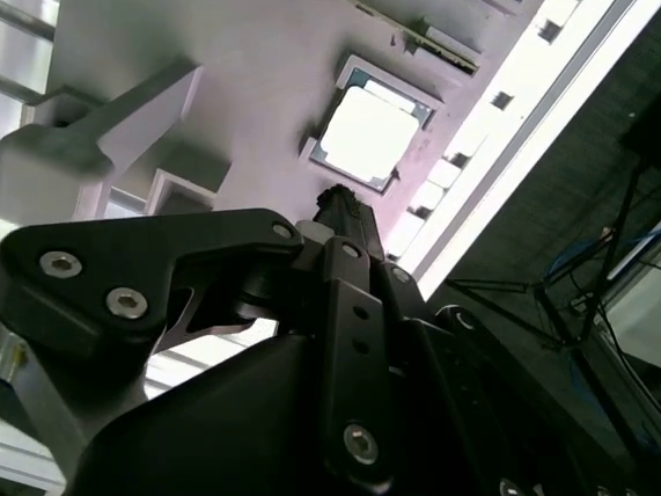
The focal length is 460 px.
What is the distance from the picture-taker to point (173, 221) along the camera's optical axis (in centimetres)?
10.0

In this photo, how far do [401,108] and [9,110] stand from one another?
0.228 m

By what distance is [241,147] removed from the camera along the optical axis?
0.872 feet

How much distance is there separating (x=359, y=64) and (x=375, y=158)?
4.9cm

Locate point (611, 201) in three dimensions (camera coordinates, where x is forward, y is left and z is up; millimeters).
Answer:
(1208, -730, 122)

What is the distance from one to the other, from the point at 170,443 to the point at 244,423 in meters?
0.012

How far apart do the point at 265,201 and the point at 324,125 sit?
0.197 ft

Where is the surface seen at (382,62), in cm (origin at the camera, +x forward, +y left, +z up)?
(24.1, -2.7, 9.8)

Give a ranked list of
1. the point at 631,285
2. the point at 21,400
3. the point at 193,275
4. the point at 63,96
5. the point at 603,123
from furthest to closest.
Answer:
the point at 631,285 → the point at 603,123 → the point at 63,96 → the point at 193,275 → the point at 21,400

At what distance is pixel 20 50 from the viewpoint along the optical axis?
0.244 m

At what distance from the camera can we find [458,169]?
0.279 metres

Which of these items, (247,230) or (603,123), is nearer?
(247,230)

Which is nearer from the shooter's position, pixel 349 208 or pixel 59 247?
pixel 59 247

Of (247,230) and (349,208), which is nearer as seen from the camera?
(247,230)

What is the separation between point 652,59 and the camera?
1023 mm

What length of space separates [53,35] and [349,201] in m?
0.201

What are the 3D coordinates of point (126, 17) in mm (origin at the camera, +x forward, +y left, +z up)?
(230, 105, 119)

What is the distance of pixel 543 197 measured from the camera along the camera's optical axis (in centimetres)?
120.5

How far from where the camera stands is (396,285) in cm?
12.3

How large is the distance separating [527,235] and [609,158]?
270mm

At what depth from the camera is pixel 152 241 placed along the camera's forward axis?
0.090 m

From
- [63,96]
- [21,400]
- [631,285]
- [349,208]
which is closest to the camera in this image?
[21,400]

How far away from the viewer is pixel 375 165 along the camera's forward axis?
0.255 metres
